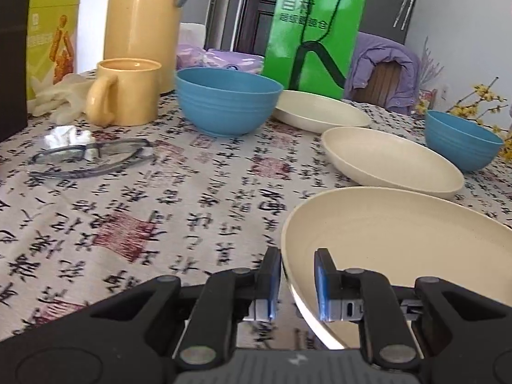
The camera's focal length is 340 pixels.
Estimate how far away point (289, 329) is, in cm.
18.8
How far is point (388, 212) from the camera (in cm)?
25.0
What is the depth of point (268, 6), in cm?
448.7
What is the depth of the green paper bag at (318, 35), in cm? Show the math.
Actual size ≈ 16.9 cm
Endpoints: (271, 25), (355, 43)
Size in pixels = √((355 − 271)² + (43 − 25)²) = 86 px
Depth = focal length × actual size / size in pixels = 340 × 16.9 / 86 = 66.8 cm
